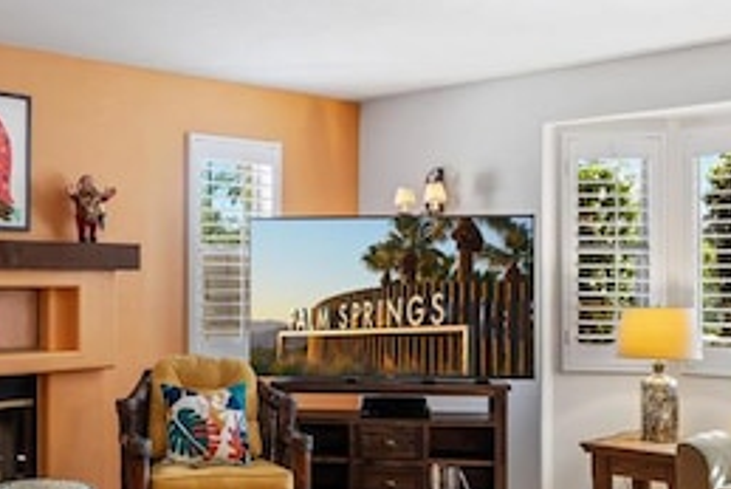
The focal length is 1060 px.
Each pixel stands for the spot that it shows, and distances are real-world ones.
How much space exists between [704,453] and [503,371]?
1133 millimetres

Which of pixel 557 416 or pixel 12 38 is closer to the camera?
pixel 12 38

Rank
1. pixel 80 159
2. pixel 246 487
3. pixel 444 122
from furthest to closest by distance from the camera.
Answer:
1. pixel 444 122
2. pixel 80 159
3. pixel 246 487

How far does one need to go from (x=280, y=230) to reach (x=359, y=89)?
1.19 metres

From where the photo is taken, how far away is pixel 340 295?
18.9 feet

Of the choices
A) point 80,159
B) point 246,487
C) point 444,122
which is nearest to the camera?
point 246,487

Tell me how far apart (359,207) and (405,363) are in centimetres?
149

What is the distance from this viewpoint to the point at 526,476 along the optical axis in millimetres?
6179

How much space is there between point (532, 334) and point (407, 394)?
72 centimetres

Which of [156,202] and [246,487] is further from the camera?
[156,202]

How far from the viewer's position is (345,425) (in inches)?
229

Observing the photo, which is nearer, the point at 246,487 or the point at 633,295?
the point at 246,487

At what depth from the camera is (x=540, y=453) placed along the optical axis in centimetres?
611

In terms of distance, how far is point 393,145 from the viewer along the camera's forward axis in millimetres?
6757

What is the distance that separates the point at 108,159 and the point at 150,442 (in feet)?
5.25

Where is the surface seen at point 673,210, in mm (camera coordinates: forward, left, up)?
(6004, -1624, 175)

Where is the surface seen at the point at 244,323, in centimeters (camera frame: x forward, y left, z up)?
(610, 71, -46)

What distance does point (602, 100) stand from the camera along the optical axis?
5.89m

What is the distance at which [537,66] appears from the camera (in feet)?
19.6

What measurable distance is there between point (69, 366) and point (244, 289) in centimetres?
133

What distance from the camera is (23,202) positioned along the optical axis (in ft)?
16.6

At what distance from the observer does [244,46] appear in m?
5.23

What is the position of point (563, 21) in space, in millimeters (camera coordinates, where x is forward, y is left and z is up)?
(4963, -863, 995)
